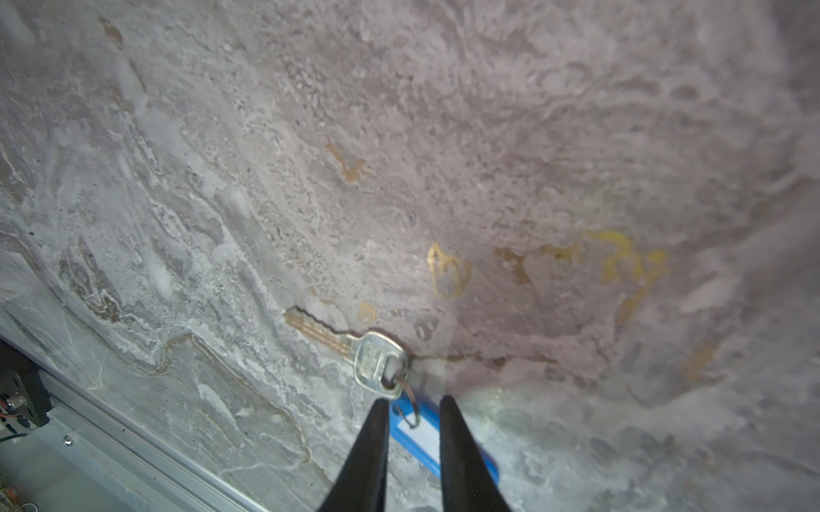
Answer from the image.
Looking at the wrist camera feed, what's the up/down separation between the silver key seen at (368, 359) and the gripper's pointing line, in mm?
up: 5 mm

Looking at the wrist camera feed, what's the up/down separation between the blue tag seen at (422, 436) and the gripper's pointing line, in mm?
down: 23 mm

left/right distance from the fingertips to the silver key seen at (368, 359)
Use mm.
left: 15 mm

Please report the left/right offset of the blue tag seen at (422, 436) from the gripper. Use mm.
right: 5 mm

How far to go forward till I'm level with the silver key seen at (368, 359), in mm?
17 mm

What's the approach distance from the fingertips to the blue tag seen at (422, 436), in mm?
7 mm

